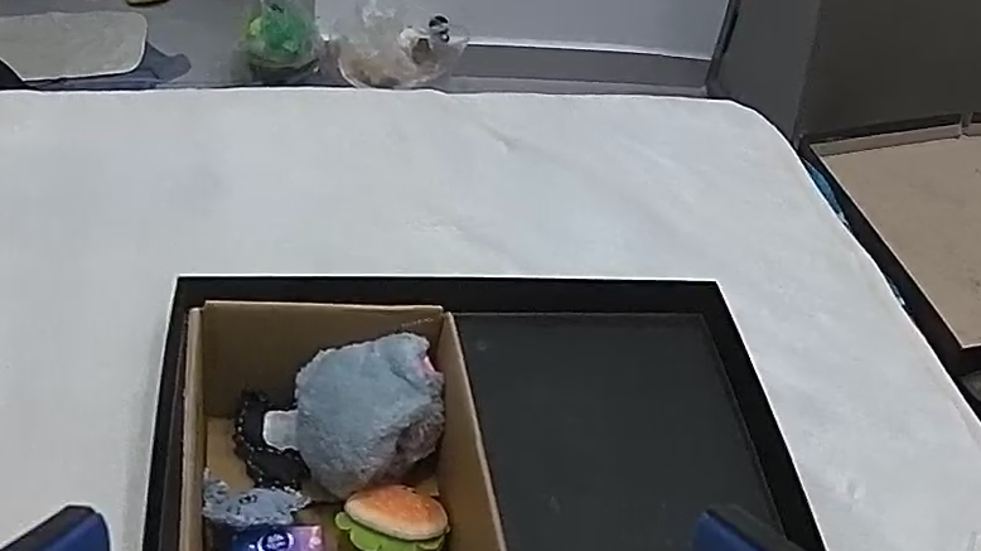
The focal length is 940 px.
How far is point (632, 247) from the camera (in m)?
0.72
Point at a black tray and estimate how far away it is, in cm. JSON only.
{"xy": [619, 399], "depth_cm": 58.8}
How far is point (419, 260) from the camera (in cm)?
69.4
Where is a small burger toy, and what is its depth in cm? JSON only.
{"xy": [382, 518], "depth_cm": 45.9}
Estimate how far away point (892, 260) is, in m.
0.73
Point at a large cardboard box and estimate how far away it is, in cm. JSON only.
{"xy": [235, 347], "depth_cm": 50.5}
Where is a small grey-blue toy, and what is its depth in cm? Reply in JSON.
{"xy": [367, 405], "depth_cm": 46.9}
